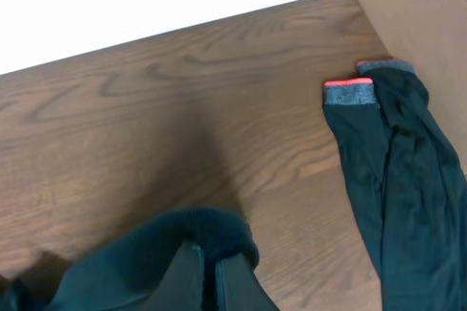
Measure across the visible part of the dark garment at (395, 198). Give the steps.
Physical size ≈ 18.9 cm
Endpoints: (353, 211), (464, 177)
Size in pixels = √((464 − 353)² + (211 − 177)²) = 116 px
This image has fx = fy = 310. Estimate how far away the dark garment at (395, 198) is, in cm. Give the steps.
Depth = focal length × physical size / size in pixels = 310 × 18.9 / 116 = 50.5 cm
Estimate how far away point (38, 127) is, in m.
0.538
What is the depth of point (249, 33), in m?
0.620
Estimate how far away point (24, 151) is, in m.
0.523
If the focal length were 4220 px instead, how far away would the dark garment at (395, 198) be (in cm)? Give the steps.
Depth = focal length × physical size / size in pixels = 4220 × 18.9 / 116 = 687.6 cm
